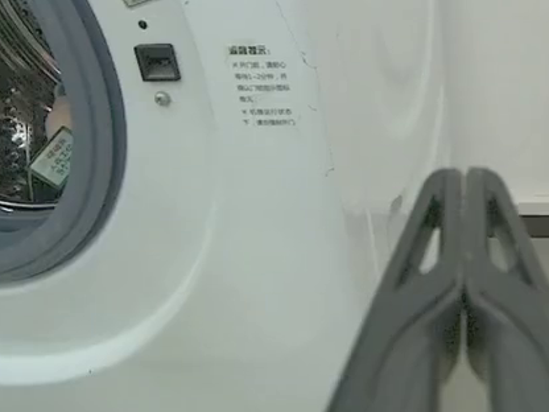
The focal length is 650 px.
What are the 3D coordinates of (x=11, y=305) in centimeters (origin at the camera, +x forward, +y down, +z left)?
(56.1, 7.3, 19.2)

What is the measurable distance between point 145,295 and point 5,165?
0.297 meters

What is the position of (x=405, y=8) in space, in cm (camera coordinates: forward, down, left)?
(56.8, -17.8, -11.5)

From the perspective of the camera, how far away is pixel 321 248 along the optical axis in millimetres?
404

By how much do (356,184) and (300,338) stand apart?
11.4 cm

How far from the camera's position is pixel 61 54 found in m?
0.409

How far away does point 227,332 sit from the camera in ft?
1.541

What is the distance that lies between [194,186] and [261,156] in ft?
0.231

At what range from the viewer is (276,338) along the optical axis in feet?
1.508

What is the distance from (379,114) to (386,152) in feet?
0.126

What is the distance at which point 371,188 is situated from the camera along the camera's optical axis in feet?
1.501

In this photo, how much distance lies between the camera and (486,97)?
2.774ft

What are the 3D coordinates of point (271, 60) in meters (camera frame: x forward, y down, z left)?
(0.348, -0.077, 0.002)

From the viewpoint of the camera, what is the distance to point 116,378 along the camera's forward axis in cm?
53.5

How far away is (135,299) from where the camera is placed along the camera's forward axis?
1.680ft

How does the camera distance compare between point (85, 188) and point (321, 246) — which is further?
point (85, 188)

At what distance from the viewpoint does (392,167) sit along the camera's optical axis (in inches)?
20.33

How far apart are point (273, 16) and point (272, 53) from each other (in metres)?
0.020

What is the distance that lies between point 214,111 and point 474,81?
562mm
